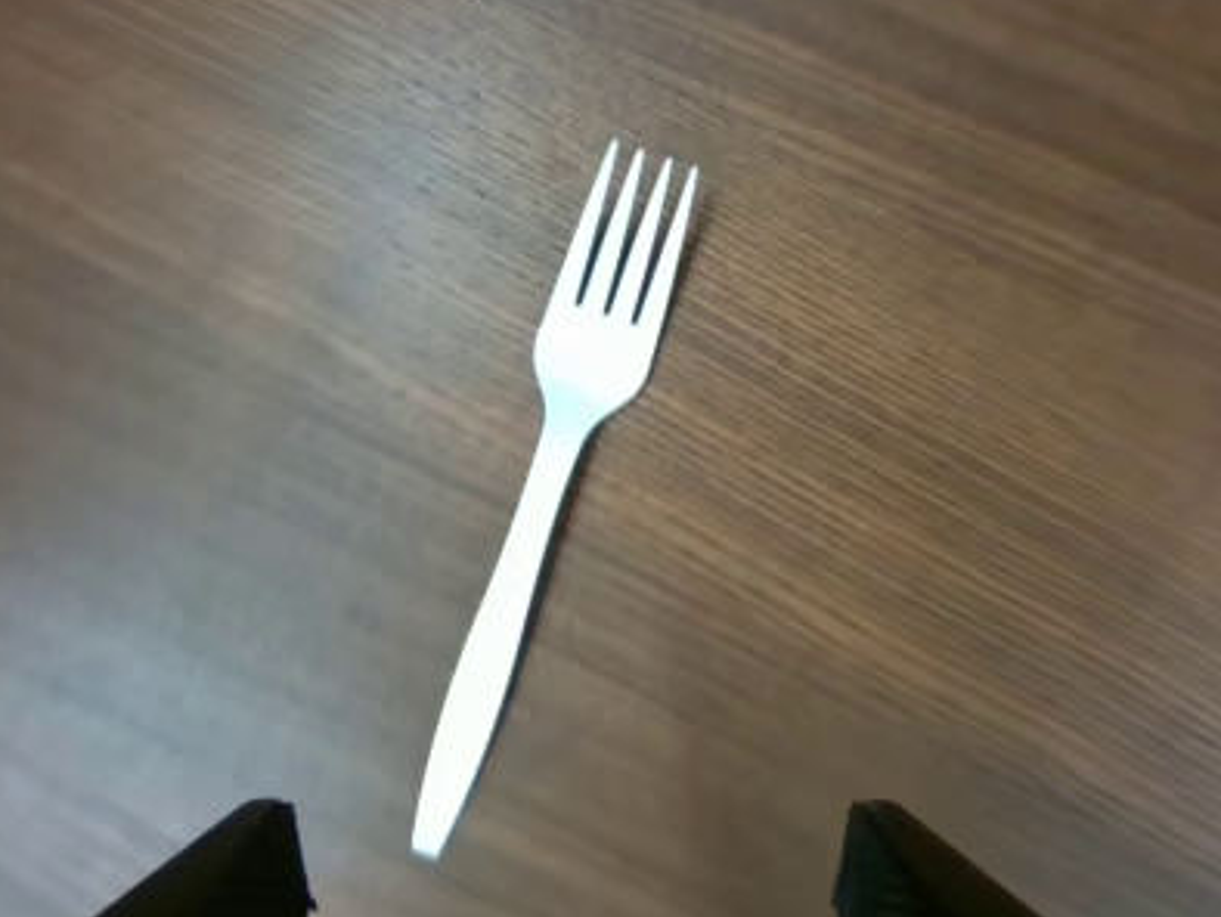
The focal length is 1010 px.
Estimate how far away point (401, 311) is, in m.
0.246
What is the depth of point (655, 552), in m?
0.247
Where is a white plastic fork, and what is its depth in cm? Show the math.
Pixel: (602, 317)
Endpoints: (426, 856), (632, 236)
Size in pixels = √((632 − 426)² + (856 − 236)²) = 653 px
True size ≈ 16.5 cm
Distance from the camera = focal length × true size ÷ size in pixels = 1010 × 16.5 ÷ 653 = 25.5 cm
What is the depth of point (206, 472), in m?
0.255
